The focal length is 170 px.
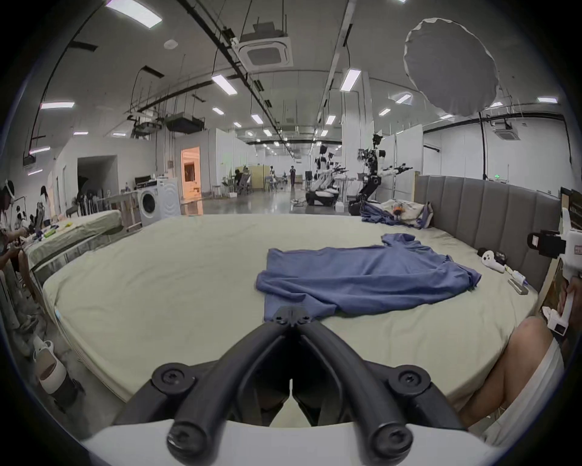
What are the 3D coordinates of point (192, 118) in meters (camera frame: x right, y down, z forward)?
(-3.980, -4.615, 5.154)

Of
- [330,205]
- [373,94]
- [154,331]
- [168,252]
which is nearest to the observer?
[154,331]

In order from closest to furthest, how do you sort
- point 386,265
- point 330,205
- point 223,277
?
point 223,277 → point 386,265 → point 330,205

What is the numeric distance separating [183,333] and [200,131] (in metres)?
8.099

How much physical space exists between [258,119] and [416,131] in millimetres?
6632

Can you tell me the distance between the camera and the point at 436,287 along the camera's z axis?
30.4cm

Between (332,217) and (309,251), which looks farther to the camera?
(332,217)

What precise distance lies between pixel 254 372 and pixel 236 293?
328mm

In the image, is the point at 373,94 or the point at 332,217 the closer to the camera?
the point at 332,217

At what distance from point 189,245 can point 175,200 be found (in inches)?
107.82

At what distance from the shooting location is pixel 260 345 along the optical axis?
6.9 cm

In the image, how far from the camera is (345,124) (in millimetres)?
5308

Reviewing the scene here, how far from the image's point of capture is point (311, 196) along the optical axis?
13.967 feet

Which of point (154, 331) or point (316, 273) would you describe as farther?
point (316, 273)

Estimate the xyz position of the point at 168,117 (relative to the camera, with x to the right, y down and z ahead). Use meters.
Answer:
(-4.721, -4.467, 4.516)

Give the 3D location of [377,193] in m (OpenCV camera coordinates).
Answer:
(2.221, -1.040, 4.009)

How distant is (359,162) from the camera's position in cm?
547.3

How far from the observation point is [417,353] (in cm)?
18.2

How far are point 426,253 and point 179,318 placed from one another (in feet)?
2.490

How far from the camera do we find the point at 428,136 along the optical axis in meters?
5.970

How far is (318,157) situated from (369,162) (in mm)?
1774

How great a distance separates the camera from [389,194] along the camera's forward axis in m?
3.416

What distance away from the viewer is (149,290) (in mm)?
325
